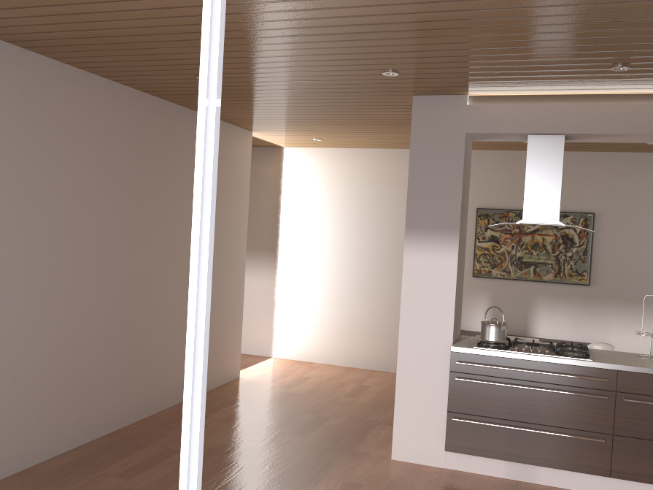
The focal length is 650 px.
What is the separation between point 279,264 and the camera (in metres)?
8.31

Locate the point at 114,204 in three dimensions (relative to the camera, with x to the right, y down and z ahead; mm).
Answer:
(-1620, -311, 4976)

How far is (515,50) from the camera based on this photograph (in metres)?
3.45

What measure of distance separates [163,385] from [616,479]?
3.71m

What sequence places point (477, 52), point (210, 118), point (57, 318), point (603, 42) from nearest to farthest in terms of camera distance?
point (210, 118) < point (603, 42) < point (477, 52) < point (57, 318)

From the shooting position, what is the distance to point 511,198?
7.34 meters

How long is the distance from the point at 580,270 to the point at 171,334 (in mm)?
4409

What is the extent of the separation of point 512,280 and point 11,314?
5226 millimetres

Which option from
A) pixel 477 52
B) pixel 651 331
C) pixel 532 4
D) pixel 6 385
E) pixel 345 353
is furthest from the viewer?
pixel 345 353

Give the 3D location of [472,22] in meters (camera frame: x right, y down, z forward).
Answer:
(0.69, -1.05, 3.05)

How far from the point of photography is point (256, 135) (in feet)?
24.1

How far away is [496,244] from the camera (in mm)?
7384

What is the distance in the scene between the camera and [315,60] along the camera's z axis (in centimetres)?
392

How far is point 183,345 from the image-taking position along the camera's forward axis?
6.02m

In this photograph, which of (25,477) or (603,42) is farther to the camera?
(25,477)

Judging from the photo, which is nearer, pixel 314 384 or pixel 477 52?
pixel 477 52

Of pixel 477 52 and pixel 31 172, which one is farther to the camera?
pixel 31 172

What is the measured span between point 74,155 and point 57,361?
1.43 metres

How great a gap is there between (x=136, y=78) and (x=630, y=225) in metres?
5.25

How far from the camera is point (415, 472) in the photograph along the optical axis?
180 inches

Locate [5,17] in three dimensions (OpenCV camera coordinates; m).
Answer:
(-1.69, -1.20, 3.45)

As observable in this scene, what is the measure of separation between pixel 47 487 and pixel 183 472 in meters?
3.07

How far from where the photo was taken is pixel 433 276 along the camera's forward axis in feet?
15.4
